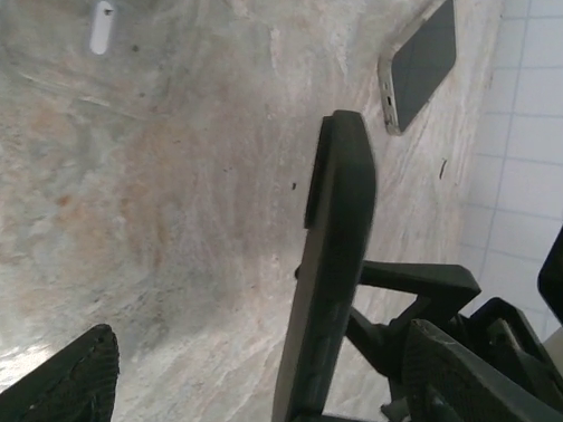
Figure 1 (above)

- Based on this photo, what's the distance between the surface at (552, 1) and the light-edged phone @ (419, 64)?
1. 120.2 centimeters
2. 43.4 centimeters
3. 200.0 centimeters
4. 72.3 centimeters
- 2.
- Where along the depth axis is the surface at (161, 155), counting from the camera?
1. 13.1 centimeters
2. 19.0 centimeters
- 2.
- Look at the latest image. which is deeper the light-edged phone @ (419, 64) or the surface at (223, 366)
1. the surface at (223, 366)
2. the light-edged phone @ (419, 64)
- 2.
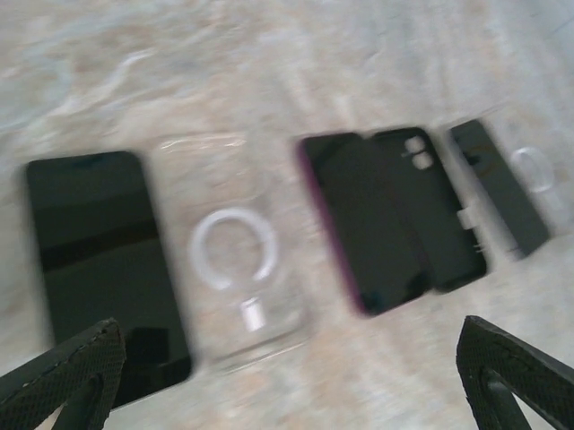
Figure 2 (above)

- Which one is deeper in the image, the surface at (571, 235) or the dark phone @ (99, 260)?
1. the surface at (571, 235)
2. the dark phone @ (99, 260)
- 1.
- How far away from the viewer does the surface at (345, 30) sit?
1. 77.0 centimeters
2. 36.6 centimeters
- 2.
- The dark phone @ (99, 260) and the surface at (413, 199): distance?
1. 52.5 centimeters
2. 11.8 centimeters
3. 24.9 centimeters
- 3.
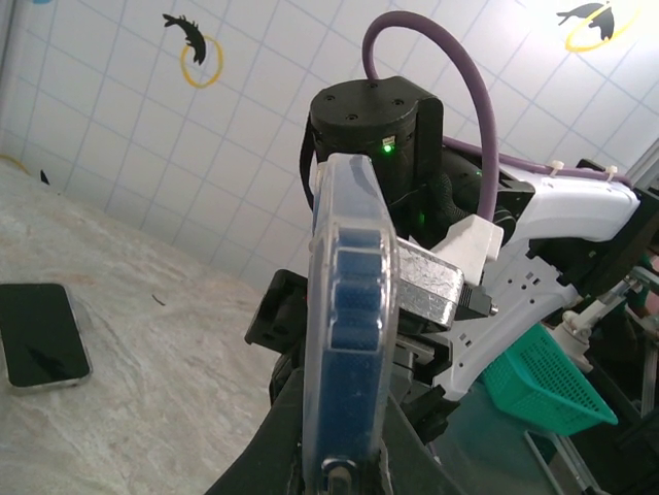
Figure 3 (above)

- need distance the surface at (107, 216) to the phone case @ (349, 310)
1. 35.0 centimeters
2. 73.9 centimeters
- 2.
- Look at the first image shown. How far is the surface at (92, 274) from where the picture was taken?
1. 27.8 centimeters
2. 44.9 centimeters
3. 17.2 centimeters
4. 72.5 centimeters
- 3.
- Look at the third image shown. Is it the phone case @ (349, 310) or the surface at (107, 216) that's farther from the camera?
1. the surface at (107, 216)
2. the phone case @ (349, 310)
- 1.
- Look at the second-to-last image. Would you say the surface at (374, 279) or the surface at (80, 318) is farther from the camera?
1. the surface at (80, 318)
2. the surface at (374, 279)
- 2.
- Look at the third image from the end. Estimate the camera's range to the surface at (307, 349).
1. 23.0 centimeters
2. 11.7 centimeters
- 2.
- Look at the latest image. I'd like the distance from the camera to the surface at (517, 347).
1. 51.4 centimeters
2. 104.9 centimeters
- 2.
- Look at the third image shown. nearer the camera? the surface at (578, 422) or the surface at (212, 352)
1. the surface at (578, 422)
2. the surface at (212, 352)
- 2.
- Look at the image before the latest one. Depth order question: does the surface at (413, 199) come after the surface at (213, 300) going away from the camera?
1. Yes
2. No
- 1.
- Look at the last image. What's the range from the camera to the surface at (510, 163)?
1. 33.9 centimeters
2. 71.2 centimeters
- 1.
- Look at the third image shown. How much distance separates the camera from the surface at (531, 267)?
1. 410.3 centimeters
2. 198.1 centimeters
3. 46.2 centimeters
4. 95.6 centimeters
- 3.
